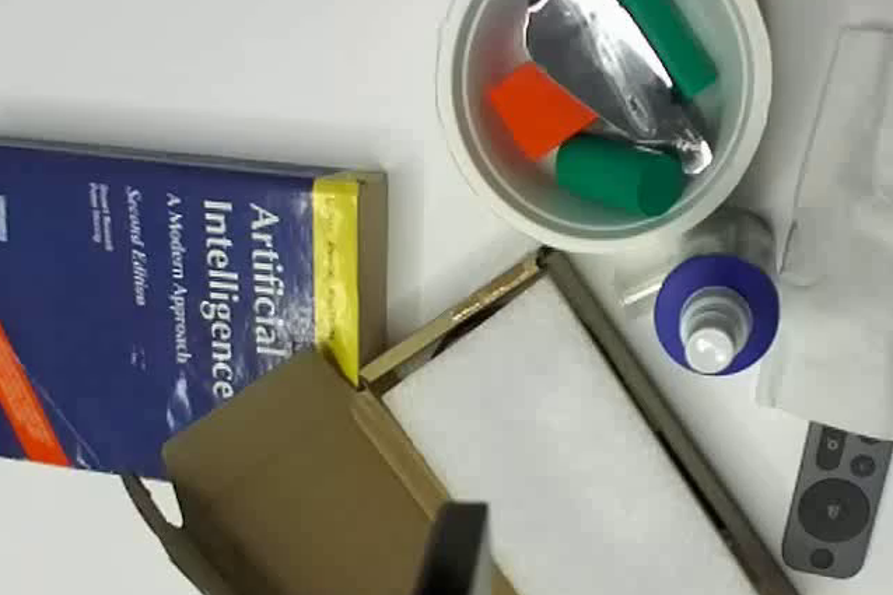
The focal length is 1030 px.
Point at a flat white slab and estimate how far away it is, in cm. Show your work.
Pixel: (580, 490)
Edges: (504, 572), (668, 457)
Apparent span = sqrt((668 - 504)**2 + (572 - 457)**2) = 200 px
True span ~ 11.5 cm
Depth = focal length * true span / apparent span = 1030 * 11.5 / 200 = 59.2 cm
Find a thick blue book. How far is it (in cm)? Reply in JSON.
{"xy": [111, 286], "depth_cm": 56.7}
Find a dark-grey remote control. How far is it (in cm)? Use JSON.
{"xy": [837, 504], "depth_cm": 57.0}
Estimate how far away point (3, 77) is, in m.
0.577
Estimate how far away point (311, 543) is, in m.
0.529
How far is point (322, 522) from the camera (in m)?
0.534
